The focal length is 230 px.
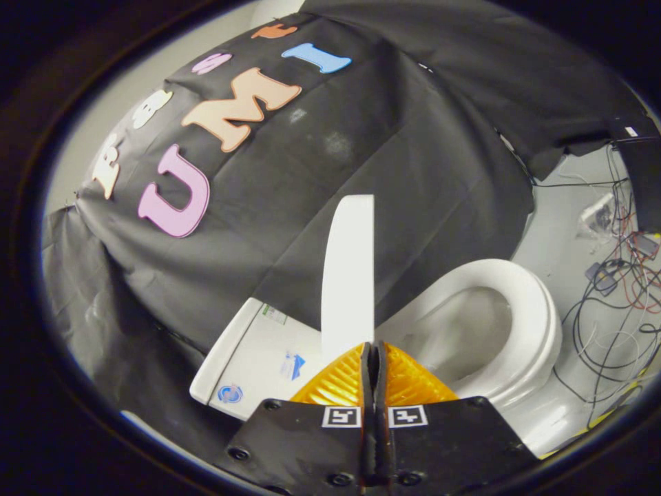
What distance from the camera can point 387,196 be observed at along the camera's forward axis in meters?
0.67

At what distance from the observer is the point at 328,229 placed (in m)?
0.67

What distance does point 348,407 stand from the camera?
63mm

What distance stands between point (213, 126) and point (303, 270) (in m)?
0.63

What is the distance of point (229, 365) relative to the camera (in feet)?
1.05

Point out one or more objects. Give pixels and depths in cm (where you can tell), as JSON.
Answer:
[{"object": "tank", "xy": [255, 357], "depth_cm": 36.3}, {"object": "toilet lid", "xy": [349, 268]}]

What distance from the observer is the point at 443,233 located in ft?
2.25

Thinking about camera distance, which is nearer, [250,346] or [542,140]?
[250,346]

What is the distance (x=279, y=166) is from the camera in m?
0.64

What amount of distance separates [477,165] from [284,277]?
2.672 feet

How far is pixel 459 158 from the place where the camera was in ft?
2.16

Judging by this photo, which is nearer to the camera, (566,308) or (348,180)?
(566,308)

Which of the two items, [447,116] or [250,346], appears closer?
[250,346]

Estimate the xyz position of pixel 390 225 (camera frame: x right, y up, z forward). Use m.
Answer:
(0.182, 0.081, 0.677)

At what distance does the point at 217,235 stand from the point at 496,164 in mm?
1058

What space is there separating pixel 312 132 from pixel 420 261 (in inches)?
23.43

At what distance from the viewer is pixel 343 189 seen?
0.66 m

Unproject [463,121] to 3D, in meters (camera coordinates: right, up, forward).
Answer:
(0.478, 0.584, 0.634)
